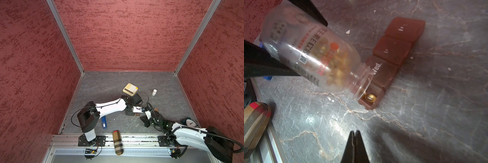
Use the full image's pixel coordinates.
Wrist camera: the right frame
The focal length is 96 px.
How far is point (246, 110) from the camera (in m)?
0.193
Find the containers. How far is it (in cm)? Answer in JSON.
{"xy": [395, 48], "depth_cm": 11.2}
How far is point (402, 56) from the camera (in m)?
0.106
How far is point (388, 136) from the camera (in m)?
0.107
